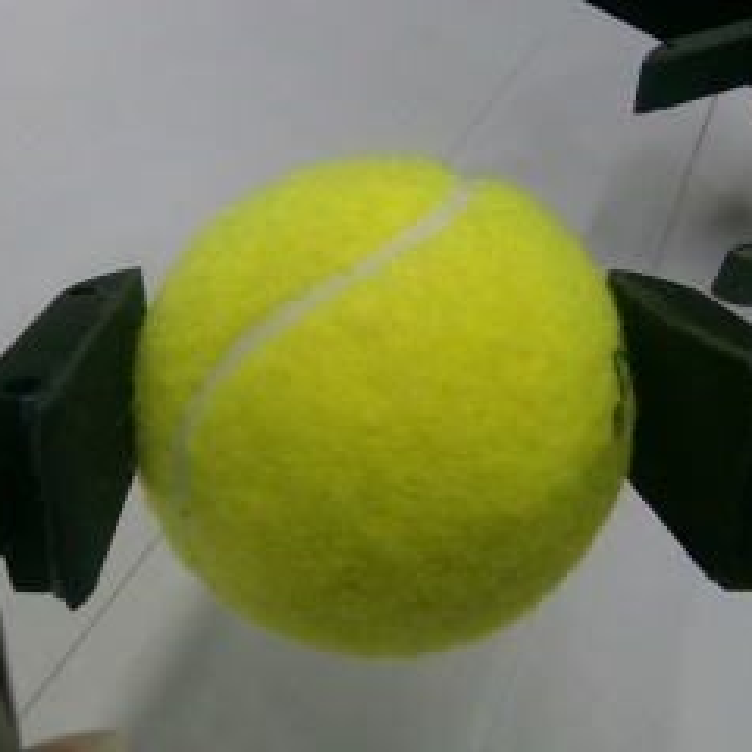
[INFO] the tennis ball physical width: 6.5 cm
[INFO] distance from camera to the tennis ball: 7.6 cm
